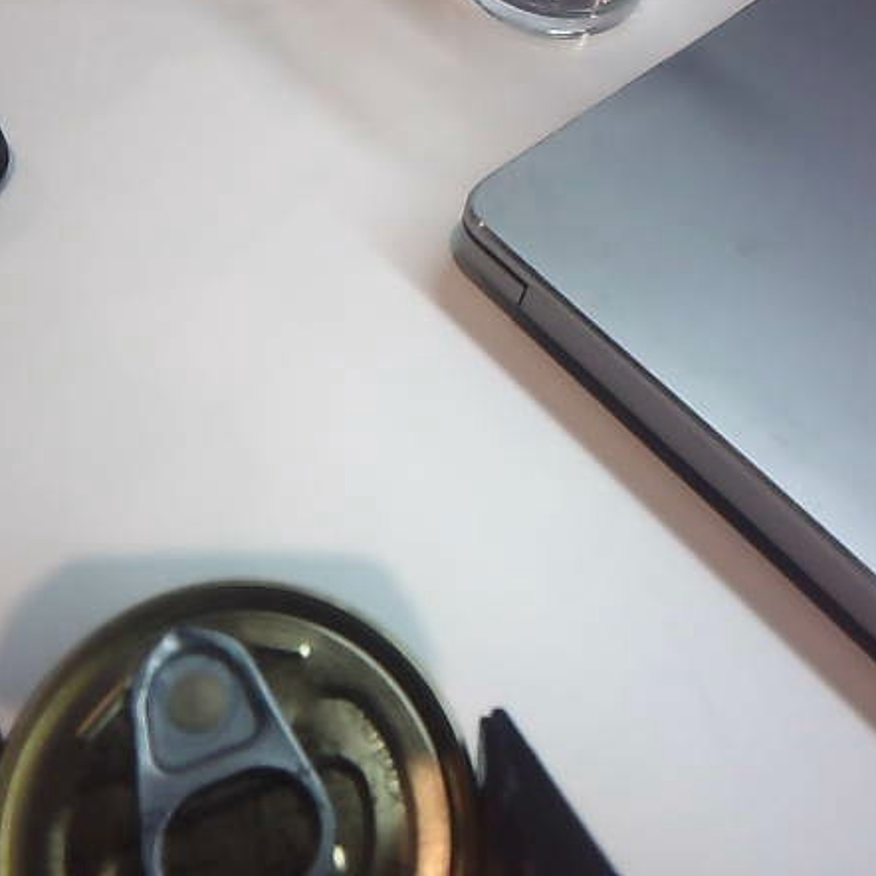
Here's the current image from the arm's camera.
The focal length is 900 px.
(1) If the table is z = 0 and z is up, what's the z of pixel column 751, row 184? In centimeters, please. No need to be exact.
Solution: About 2 cm.
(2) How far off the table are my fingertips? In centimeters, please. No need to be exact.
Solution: About 8 cm.
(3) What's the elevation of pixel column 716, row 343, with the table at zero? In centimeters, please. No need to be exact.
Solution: About 2 cm.
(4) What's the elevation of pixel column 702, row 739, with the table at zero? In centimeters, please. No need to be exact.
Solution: About 0 cm.
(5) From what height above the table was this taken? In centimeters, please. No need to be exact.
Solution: About 18 cm.
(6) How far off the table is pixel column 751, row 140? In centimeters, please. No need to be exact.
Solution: About 2 cm.
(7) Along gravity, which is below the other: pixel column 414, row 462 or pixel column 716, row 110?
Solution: Pixel column 414, row 462.
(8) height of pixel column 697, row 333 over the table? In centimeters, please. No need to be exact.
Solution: About 2 cm.
